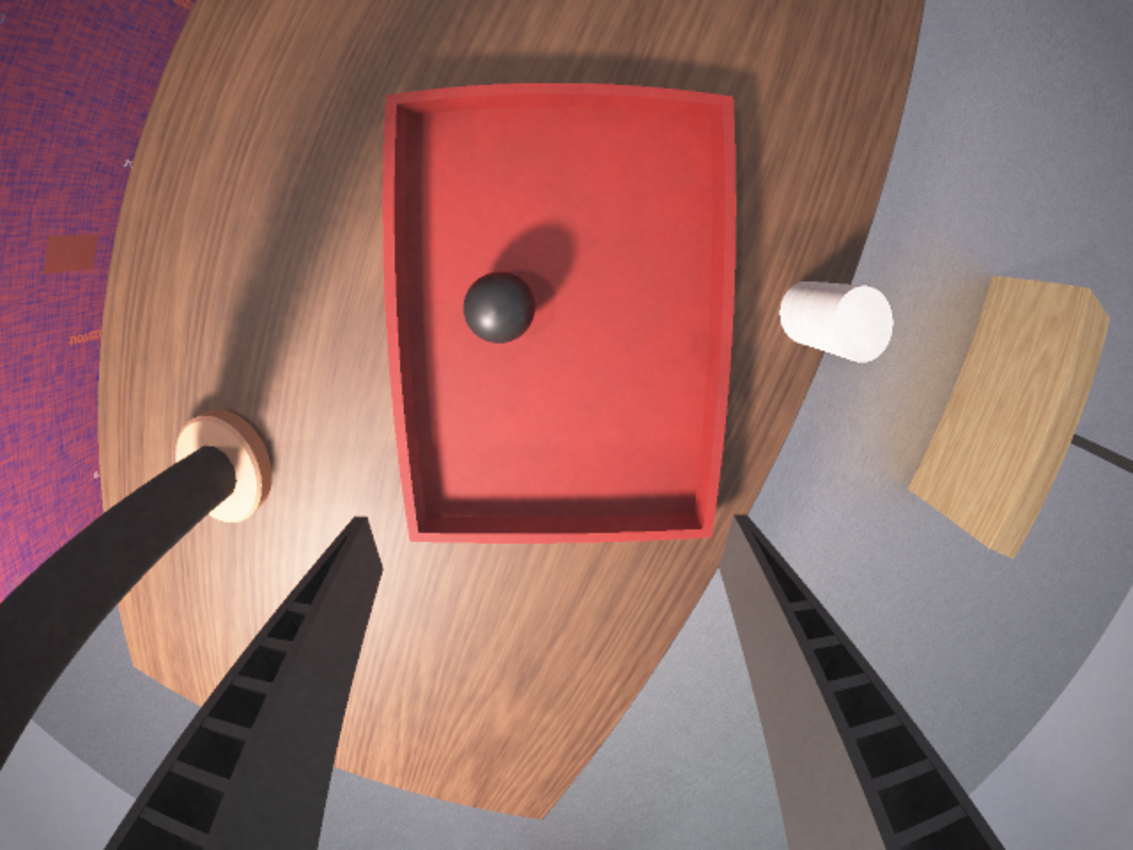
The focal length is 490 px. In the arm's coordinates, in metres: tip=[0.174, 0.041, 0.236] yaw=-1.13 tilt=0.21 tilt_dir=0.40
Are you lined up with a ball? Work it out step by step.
Ball: at (500, 307)
Where the gripper would land: (550, 349)
Error right in the image ≈ -0.027 m
Error up in the image ≈ 0.029 m
Image right, in the arm's axes = (cos(yaw), sin(yaw)) = (cos(-1.13), sin(-1.13)) = (0.427, -0.904)
Image up, in the arm's axes = (-sin(yaw), cos(yaw)) = (0.904, 0.427)
Move = error right × image right + error up × image up = -0.027 × (0.427, -0.904) + 0.029 × (0.904, 0.427) = (0.015, 0.037) m
Target = tip + move = (0.174, 0.041) + (0.015, 0.037) = (0.189, 0.078) m
Distance to move = √(0.015² + 0.037²) = 0.040 m
Lined up (within 0.02 m)? 0.040 ≥ 0.02, so no
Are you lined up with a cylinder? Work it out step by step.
Cylinder: at (838, 319)
Where the gripper would land: (550, 349)
Error right in the image ≈ 0.161 m
Error up in the image ≈ 0.031 m
Image right, in the arm's axes = (cos(yaw), sin(yaw)) = (cos(-1.13), sin(-1.13)) = (0.427, -0.904)
Image up, in the arm's axes = (-sin(yaw), cos(yaw)) = (0.904, 0.427)
Move = error right × image right + error up × image up = 0.161 × (0.427, -0.904) + 0.031 × (0.904, 0.427) = (0.097, -0.132) m
Target = tip + move = (0.174, 0.041) + (0.097, -0.132) = (0.271, -0.091) m
Distance to move = √(0.097² + (-0.132)²) = 0.164 m
Lined up (within 0.02 m)? 0.164 ≥ 0.02, so no
